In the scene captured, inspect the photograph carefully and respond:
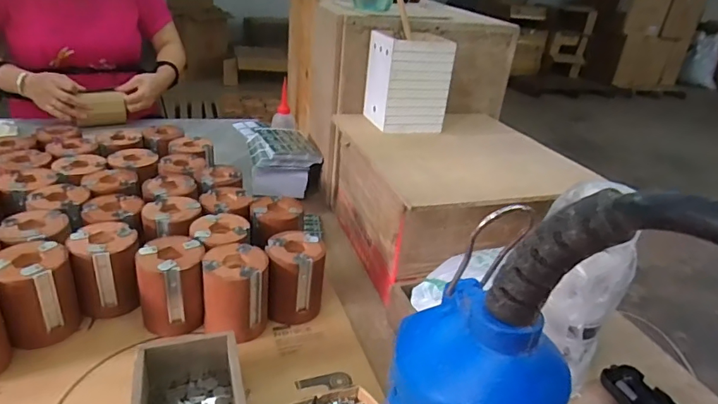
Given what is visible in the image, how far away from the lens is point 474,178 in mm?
639

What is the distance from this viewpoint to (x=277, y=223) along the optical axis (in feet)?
2.215

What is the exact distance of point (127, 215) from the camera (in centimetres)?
64.9

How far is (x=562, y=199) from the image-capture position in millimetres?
525

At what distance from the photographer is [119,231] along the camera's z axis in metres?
0.610

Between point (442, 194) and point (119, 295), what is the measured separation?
0.425m

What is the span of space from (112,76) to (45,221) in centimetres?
81.5

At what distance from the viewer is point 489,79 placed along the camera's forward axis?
924mm

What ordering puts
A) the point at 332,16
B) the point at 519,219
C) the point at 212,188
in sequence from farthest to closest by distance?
the point at 332,16 → the point at 212,188 → the point at 519,219

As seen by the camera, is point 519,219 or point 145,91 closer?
point 519,219

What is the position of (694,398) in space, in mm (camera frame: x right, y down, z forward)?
(411, 242, 582)

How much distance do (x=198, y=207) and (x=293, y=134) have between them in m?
0.374

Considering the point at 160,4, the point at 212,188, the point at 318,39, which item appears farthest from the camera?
the point at 160,4

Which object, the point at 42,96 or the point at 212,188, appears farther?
the point at 42,96

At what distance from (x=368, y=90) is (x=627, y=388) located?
58.0 centimetres

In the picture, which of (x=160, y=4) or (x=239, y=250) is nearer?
(x=239, y=250)

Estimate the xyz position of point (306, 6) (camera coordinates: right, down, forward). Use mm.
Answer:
(-112, -415, 1006)

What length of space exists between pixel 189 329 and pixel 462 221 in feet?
1.235

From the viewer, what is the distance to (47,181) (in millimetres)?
709

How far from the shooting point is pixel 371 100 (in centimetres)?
81.4

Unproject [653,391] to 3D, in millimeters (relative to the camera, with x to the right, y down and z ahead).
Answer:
(351, 227, 567)

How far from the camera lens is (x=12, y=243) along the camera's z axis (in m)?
0.566

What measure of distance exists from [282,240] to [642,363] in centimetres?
49.3
